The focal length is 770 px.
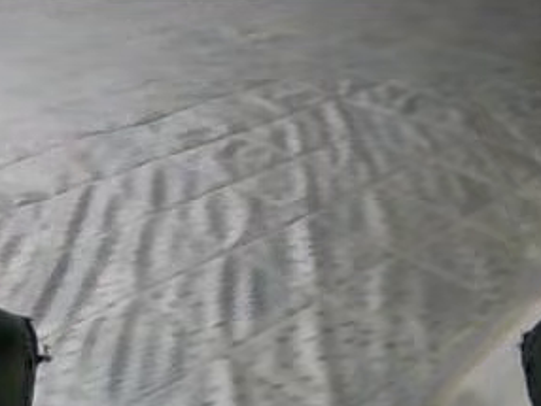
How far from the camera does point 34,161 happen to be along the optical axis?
799mm

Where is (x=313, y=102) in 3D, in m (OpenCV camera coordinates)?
(0.051, -0.119, 0.958)

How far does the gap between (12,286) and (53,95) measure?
420 millimetres

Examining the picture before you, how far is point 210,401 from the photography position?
19.20 inches

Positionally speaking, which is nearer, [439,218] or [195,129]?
[439,218]

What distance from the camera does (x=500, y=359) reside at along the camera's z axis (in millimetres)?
381

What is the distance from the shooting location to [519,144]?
866mm

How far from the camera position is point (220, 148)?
837 mm

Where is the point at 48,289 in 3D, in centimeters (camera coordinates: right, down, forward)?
(-17.5, 6.9, 59.5)

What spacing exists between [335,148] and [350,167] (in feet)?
0.156

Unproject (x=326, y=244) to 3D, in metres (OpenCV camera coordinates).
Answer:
(0.048, 0.037, 0.671)

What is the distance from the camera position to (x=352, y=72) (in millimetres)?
1055

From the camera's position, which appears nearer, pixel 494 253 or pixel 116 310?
pixel 116 310

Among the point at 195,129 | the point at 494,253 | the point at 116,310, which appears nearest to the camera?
the point at 116,310

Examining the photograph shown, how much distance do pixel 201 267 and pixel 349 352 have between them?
0.504 ft

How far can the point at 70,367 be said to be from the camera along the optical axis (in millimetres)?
512

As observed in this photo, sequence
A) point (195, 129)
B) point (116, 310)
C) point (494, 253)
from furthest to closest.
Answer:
point (195, 129) → point (494, 253) → point (116, 310)

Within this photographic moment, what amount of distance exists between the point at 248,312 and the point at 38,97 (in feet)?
1.685

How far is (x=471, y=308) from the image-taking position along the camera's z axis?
0.594 m

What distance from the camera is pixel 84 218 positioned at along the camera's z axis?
2.289ft

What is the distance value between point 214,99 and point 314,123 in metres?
0.140

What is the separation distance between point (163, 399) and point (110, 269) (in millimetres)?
165
